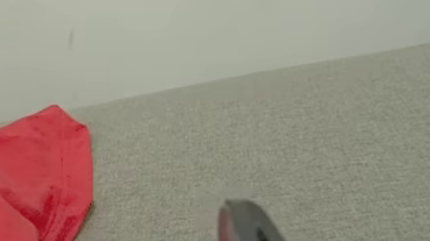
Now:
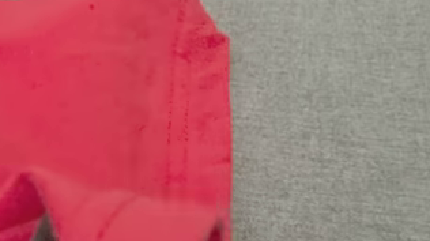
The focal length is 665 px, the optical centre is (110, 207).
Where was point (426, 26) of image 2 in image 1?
[316, 127]
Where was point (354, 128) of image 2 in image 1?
[281, 185]
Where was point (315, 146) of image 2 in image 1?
[259, 198]
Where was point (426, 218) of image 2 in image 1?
[330, 219]
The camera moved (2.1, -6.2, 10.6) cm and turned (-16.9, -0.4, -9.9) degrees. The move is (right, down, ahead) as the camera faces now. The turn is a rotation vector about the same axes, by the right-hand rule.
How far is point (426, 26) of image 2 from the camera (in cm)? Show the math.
Same point in image 1: (316, 127)
Lens distortion: small
Corrected for the turn = (316, 127) rotated by (16.9, 0.4, 9.9) degrees = (366, -43)
Disparity in y = -43 − 26 = -69 px
Pixels from centre = -43 − 207 = -250 px
Depth = (focal length × move down − pixels from centre × move ahead) / disparity = (665 × (-6.2) − (-250) × 10.6) / (-69) = (-4123 − (-2650)) / (-69) = -1473 / (-69) = 21.3 cm
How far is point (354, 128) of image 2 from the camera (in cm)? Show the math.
Same point in image 1: (281, 185)
Lens distortion: small
Corrected for the turn = (281, 185) rotated by (16.9, 0.4, 9.9) degrees = (313, 14)
Disparity in y = 14 − 128 = -114 px
Pixels from centre = 14 − 207 = -193 px
Depth = (focal length × move down − pixels from centre × move ahead) / disparity = (665 × (-6.2) − (-193) × 10.6) / (-114) = (-4123 − (-2045.8)) / (-114) = -2077.2 / (-114) = 18.2 cm
